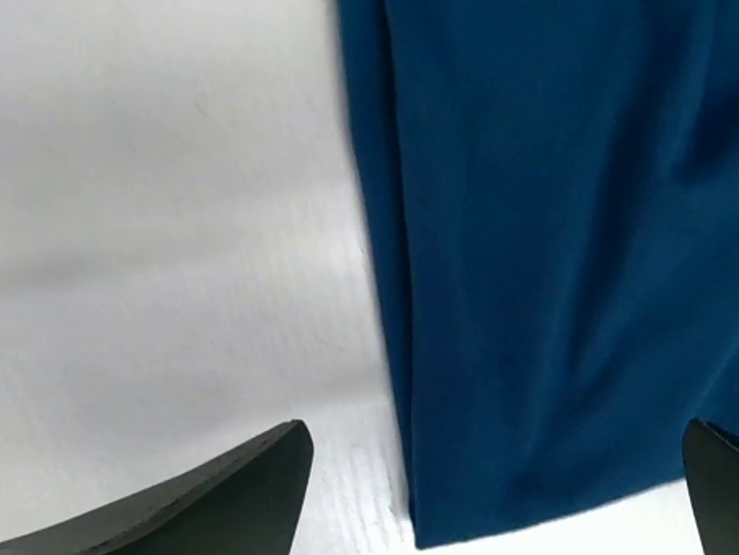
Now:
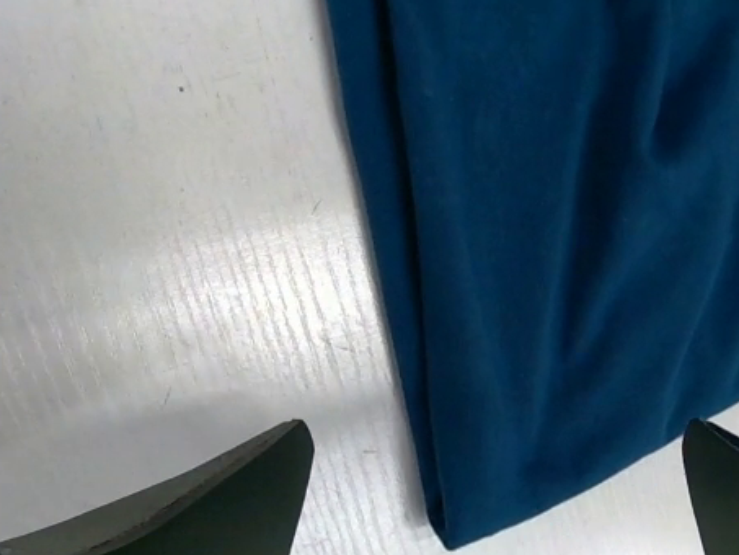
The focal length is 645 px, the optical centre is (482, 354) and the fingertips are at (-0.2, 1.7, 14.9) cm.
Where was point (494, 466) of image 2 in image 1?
[473, 477]
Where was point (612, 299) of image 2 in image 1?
[624, 323]
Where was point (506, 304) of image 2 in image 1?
[502, 320]
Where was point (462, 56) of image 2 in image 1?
[470, 70]
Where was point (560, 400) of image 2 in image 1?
[559, 419]
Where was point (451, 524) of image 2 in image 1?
[421, 526]
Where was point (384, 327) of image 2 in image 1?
[378, 330]
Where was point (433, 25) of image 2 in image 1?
[438, 44]
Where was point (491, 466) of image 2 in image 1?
[470, 476]
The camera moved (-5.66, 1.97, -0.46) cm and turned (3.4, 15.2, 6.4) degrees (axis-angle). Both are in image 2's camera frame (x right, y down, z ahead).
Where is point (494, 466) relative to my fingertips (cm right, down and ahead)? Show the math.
Same point in image 1: (473, 477)
Lens distortion: small
Corrected for the turn = (473, 477) rotated by (-3.4, -15.2, -6.4) degrees = (313, 533)
Disparity in x = 313 − 494 = -181 px
Pixels from centre = 313 − 482 = -169 px
Depth = (focal length × move right − pixels from centre × move ahead) ÷ disparity = (645 × (-5.66) − (-169) × (-0.46)) ÷ (-181) = (-3650.7 − 77.74) ÷ (-181) = -3728.44 ÷ (-181) = 20.6 cm
Right of the camera = (x − centre x) × depth ÷ focal length = (494 − 482) × 20.6 ÷ 645 = 0.4 cm
Down from the camera = (y − centre y) × depth ÷ focal length = (466 − 354) × 20.6 ÷ 645 = 3.6 cm
Offset = (right, down, depth) − fingertips = (0.4, 3.6, 20.6) − (-0.2, 1.7, 14.9) = (0.6, 1.9, 5.7) cm
Would the fingertips close on that exact spot? no
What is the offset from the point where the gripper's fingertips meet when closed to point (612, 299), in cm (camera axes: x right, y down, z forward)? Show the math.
Same point in image 1: (624, 323)
Lens distortion: small
Corrected for the turn = (624, 323) rotated by (-3.4, -15.2, -6.4) degrees = (449, 356)
Disparity in x = 449 − 612 = -163 px
Pixels from centre = 449 − 482 = -33 px
Depth = (focal length × move right − pixels from centre × move ahead) ÷ disparity = (645 × (-5.66) − (-33) × (-0.46)) ÷ (-163) = (-3650.7 − 15.18) ÷ (-163) = -3665.88 ÷ (-163) = 22.5 cm
Right of the camera = (x − centre x) × depth ÷ focal length = (612 − 482) × 22.5 ÷ 645 = 4.5 cm
Down from the camera = (y − centre y) × depth ÷ focal length = (299 − 354) × 22.5 ÷ 645 = -1.9 cm
Offset = (right, down, depth) − fingertips = (4.5, -1.9, 22.5) − (-0.2, 1.7, 14.9) = (4.7, -3.6, 7.6) cm
Would the fingertips close on that exact spot? no
